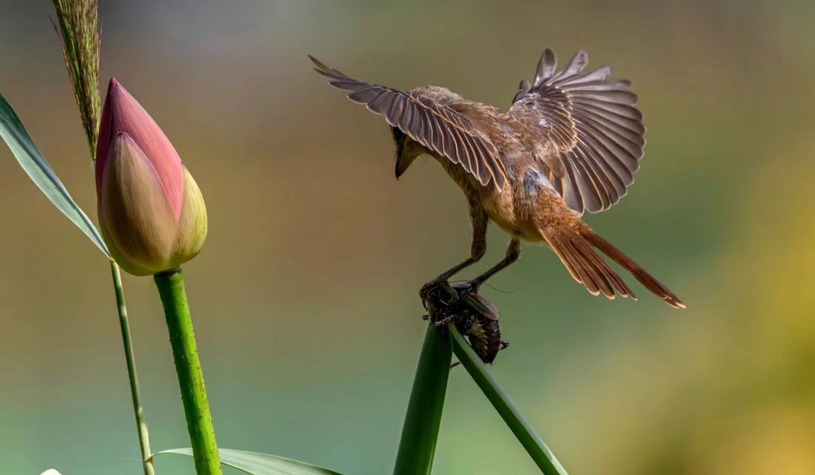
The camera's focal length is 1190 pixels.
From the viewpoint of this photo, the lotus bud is 62.0 cm away.
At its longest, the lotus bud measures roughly 10.3 cm.
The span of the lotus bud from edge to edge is 5.1 cm.
